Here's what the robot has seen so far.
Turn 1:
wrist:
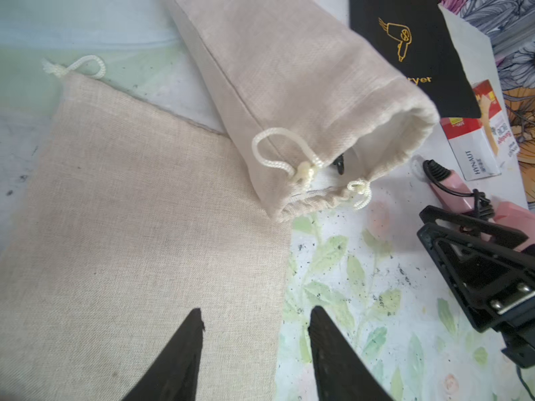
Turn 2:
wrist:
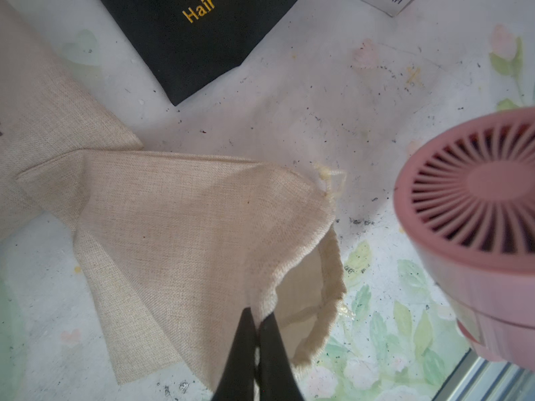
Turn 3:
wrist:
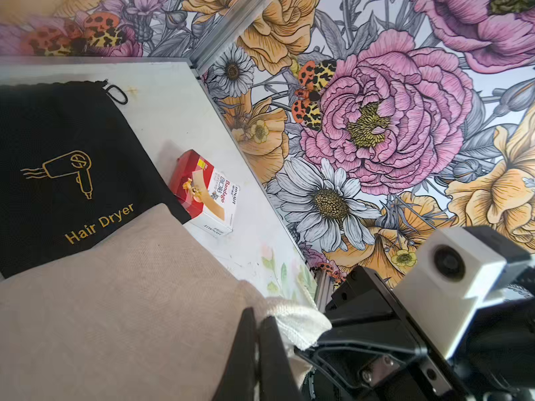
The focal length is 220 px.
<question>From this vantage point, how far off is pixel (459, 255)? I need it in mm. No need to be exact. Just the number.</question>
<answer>141</answer>
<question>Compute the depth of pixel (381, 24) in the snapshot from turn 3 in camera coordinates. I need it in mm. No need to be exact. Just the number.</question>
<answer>466</answer>
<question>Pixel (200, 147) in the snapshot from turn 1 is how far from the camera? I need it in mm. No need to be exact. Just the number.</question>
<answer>198</answer>
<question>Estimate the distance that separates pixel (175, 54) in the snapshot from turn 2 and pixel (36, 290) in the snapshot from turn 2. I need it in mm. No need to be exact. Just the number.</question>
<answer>246</answer>
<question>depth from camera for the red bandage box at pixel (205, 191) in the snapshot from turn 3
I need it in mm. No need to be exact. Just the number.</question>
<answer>422</answer>
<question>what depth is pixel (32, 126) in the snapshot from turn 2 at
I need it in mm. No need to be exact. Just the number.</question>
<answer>151</answer>
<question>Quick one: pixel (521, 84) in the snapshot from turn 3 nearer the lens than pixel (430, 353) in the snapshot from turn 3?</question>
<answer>no</answer>
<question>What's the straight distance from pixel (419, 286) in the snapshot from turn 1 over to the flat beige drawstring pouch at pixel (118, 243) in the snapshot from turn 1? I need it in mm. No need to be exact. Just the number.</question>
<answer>351</answer>
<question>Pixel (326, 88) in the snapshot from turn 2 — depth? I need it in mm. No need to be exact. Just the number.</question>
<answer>256</answer>
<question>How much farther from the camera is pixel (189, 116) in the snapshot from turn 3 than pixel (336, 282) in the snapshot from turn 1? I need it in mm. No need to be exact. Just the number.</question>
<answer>261</answer>
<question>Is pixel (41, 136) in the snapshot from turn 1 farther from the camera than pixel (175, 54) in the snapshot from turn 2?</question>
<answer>no</answer>
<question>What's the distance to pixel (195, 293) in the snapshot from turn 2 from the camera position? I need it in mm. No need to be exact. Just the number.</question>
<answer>133</answer>
